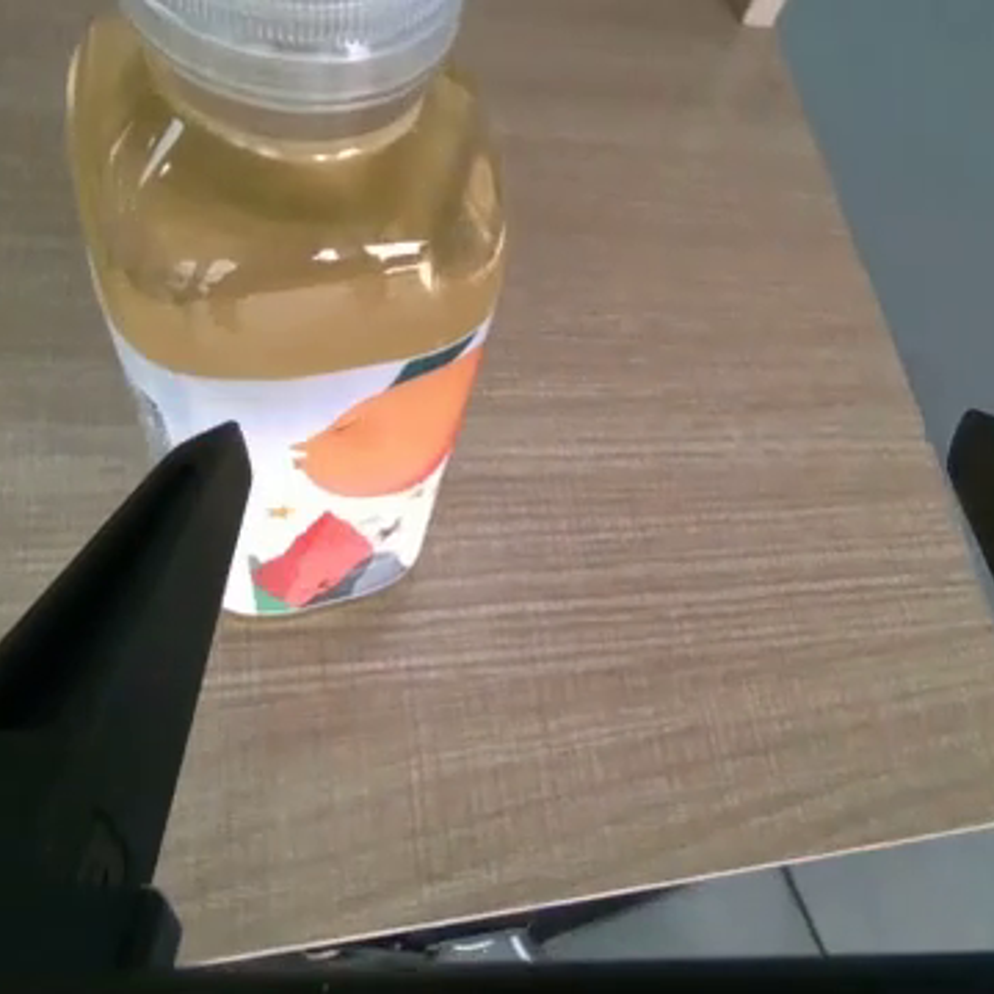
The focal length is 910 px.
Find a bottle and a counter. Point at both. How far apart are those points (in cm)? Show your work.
Bottle: at (294, 305), depth ≈ 11.9 cm
Counter: at (691, 636), depth ≈ 26.2 cm
Difference across the image ≈ 10.3 cm
Depth difference = 26.2 − 11.9 = 14.3 cm
Straight-line distance = √(difference across the image² + depth difference²) = √(10.3² + 14.3²) = 17.6 cm
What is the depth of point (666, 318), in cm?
31.1
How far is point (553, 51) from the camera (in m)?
0.355
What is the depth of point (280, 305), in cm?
11.9
